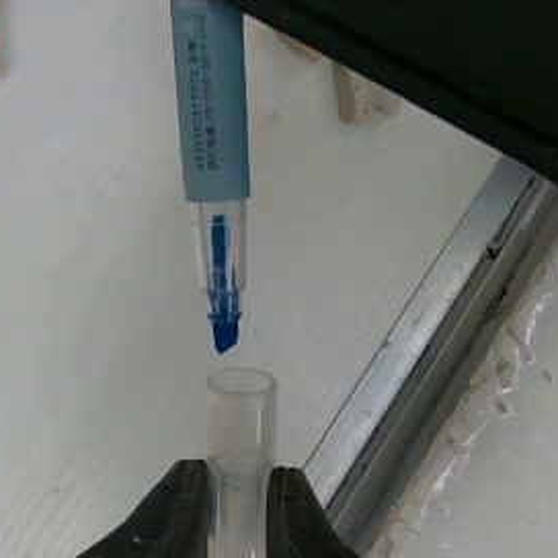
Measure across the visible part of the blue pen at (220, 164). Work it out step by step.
Physical size ≈ 1.0 cm
Opposite edges: (182, 166), (246, 163)
Size in the image = √((246 - 182)² + (166 - 163)²) = 64 px
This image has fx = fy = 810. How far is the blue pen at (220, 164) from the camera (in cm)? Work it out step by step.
Depth = focal length × physical size / size in the image = 810 × 1.0 / 64 = 12.7 cm
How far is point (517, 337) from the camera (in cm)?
36.6
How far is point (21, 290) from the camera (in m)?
0.254
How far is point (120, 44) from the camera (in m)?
0.258
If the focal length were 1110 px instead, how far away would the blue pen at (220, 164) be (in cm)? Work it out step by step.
Depth = focal length × physical size / size in the image = 1110 × 1.0 / 64 = 17.3 cm
